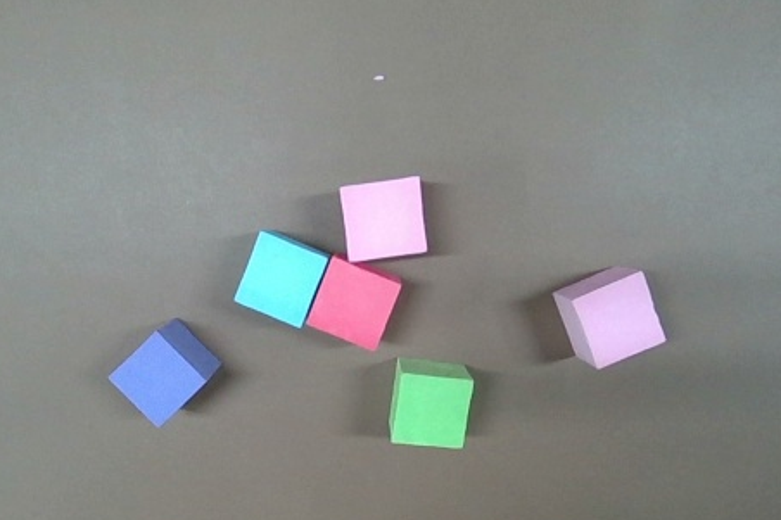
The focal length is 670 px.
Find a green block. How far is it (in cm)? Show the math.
Position in the image: (431, 408)
Opposite edges: (393, 399), (468, 410)
Apparent size = sqrt((468 - 393)^2 + (410 - 399)^2) = 76 px
True size: about 6.2 cm
Distance = focal length * true size / apparent size = 670 * 6.2 / 76 = 54.7 cm
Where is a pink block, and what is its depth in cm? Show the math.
Position in the image: (607, 311)
Opposite edges: (567, 333), (653, 300)
Apparent size = sqrt((653 - 567)^2 + (333 - 300)^2) = 92 px
True size: about 7.2 cm
Distance = focal length * true size / apparent size = 670 * 7.2 / 92 = 52.4 cm
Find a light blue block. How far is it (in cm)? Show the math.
Position in the image: (284, 270)
Opposite edges: (268, 312), (296, 240)
Apparent size = sqrt((296 - 268)^2 + (312 - 240)^2) = 77 px
True size: about 6.3 cm
Distance = focal length * true size / apparent size = 670 * 6.3 / 77 = 54.8 cm
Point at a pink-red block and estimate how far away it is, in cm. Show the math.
Position in the image: (356, 296)
Opposite edges: (341, 337), (369, 266)
Apparent size = sqrt((369 - 341)^2 + (337 - 266)^2) = 76 px
True size: about 6.2 cm
Distance = focal length * true size / apparent size = 670 * 6.2 / 76 = 54.7 cm
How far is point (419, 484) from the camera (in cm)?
62.5
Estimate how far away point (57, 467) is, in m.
0.63
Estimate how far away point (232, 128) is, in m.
0.58
